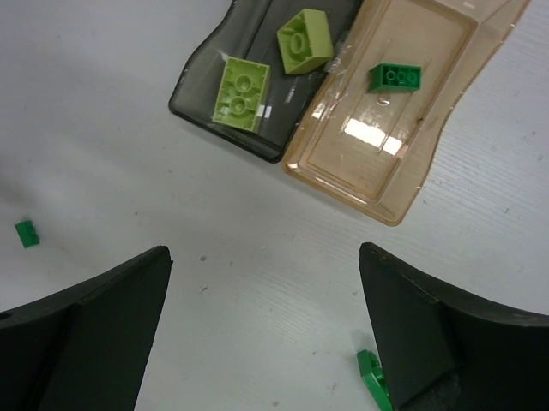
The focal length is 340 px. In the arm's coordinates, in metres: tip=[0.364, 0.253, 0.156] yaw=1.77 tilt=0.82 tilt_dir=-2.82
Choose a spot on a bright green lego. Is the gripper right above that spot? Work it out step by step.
Bright green lego: at (305, 44)
Spot straight below the gripper: (290, 222)
Error right in the image ≈ 0.015 m
Error up in the image ≈ 0.125 m
Image right, in the arm's axes = (cos(yaw), sin(yaw)) = (cos(1.77), sin(1.77)) = (-0.198, 0.980)
Image up, in the arm's axes = (-sin(yaw), cos(yaw)) = (-0.980, -0.198)
Move = error right · image right + error up · image up = 0.015 · (-0.198, 0.980) + 0.125 · (-0.980, -0.198) = (-0.125, -0.010) m
Target = tip + move = (0.364, 0.253) + (-0.125, -0.010) = (0.239, 0.243) m
Length of the move = √((-0.125)² + (-0.010)²) = 0.125 m
Lined up (within 0.02 m)? 0.125 ≥ 0.02, so no
